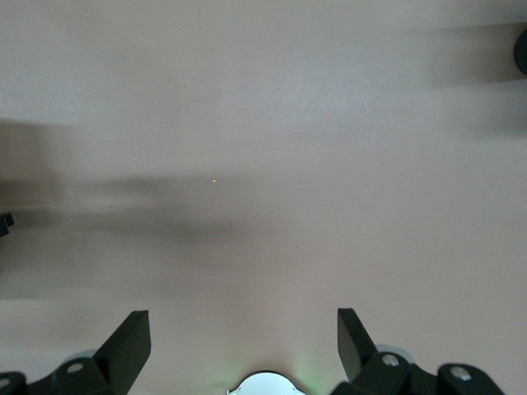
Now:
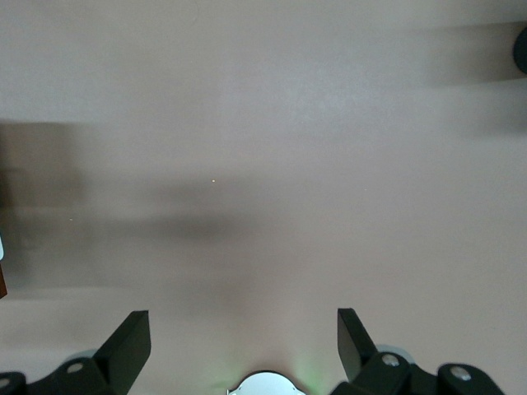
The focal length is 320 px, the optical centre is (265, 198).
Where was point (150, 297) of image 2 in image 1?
[147, 298]
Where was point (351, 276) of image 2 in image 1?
[351, 277]
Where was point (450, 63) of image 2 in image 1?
[451, 64]
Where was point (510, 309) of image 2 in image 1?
[510, 310]
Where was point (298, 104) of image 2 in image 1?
[299, 105]
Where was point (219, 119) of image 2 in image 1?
[220, 119]
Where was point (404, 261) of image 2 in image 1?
[404, 261]
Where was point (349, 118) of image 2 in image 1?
[350, 118]
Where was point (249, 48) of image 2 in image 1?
[250, 48]
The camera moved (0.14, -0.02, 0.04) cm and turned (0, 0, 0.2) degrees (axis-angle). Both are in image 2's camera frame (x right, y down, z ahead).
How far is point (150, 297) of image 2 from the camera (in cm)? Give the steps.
Same point in image 1: (147, 298)
Lens distortion: small
Without the rotation = (147, 298) rotated by (0, 0, -0.2) degrees = (147, 298)
Disparity in x = 147 - 150 = -3 px, too small to triangulate
Estimated depth: about 70.6 cm
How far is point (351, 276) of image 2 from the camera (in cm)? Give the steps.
Same point in image 1: (351, 277)
Lens distortion: small
Without the rotation = (351, 277) rotated by (0, 0, -0.2) degrees = (351, 277)
Disparity in y = 277 - 276 = 1 px, too small to triangulate
Estimated depth: about 68.0 cm
